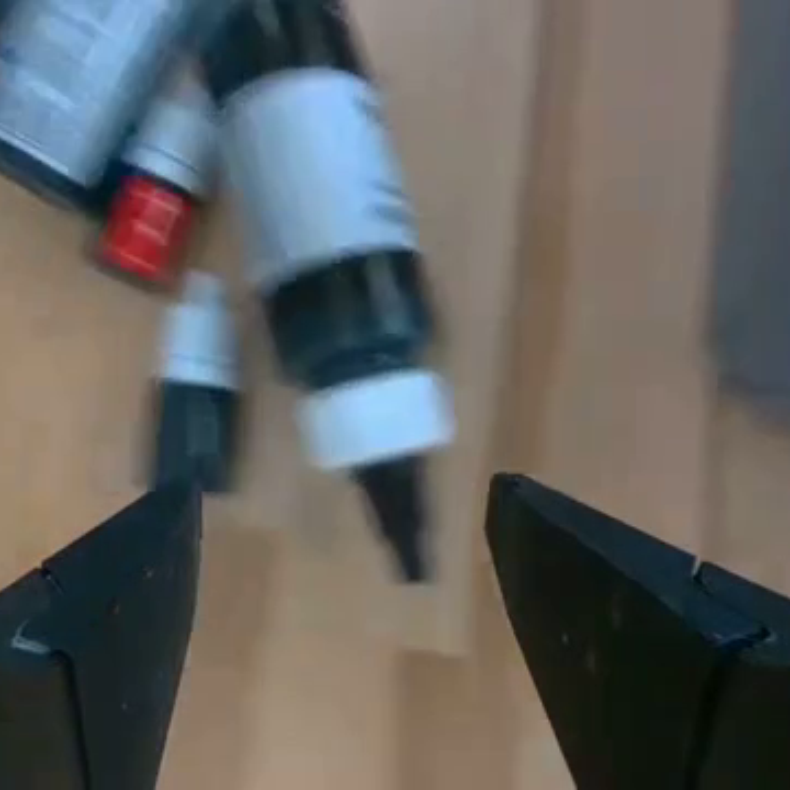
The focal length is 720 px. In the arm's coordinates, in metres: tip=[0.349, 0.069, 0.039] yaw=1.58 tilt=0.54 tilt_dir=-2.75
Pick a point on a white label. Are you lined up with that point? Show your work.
White label: at (330, 242)
Spot straight below the gripper: (384, 512)
Gap right in the image ≈ -0.009 m
Gap up in the image ≈ 0.051 m
Image right, in the arm's axes = (cos(yaw), sin(yaw)) = (cos(1.58), sin(1.58)) = (-0.009, 1.000)
Image up, in the arm's axes = (-sin(yaw), cos(yaw)) = (-1.000, -0.009)
Move = gap right × image right + gap up × image up = -0.009 × (-0.009, 1.000) + 0.051 × (-1.000, -0.009) = (-0.051, -0.009) m
Goal = tip + move = (0.349, 0.069) + (-0.051, -0.009) = (0.298, 0.060) m
Distance to move = √((-0.051)² + (-0.009)²) = 0.052 m
Lined up (within 0.02 m)? 0.052 ≥ 0.02, so no
